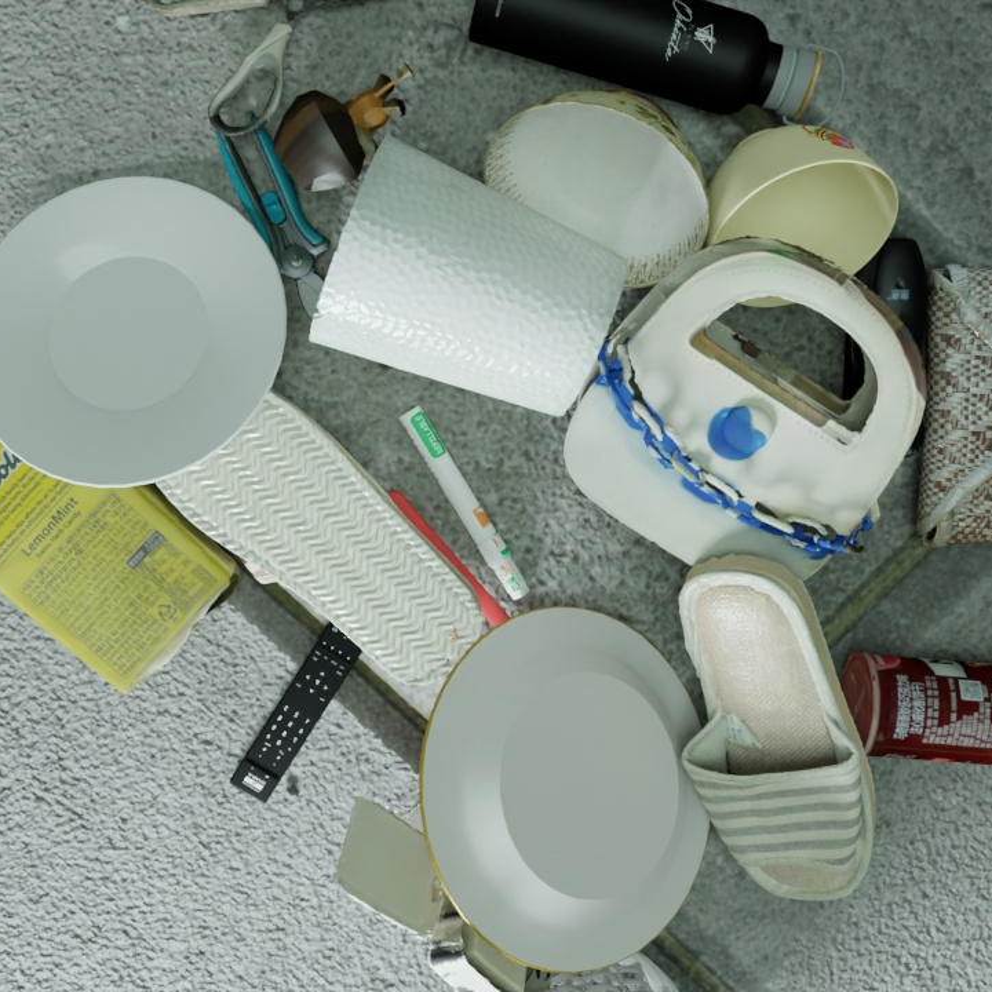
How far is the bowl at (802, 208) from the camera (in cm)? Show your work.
Edge pixels: (708, 200), (898, 200)
Actual size ≈ 11.7 cm
Size in pixels = 898 − 708 = 190 px
Focal length ≈ 1260 px
Depth = focal length × actual size / size in pixels = 1260 × 11.7 / 190 = 77.6 cm
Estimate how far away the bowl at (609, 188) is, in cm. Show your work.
Edge pixels: (517, 113), (700, 248)
Actual size ≈ 13.9 cm
Size in pixels = √((700 − 517)² + (248 − 113)²) = 227 px
Depth = focal length × actual size / size in pixels = 1260 × 13.9 / 227 = 77.2 cm
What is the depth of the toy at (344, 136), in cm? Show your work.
Edge pixels: (275, 145), (405, 110)
Actual size ≈ 8.4 cm
Size in pixels = √((405 − 275)² + (145 − 110)²) = 135 px
Depth = focal length × actual size / size in pixels = 1260 × 8.4 / 135 = 78.4 cm
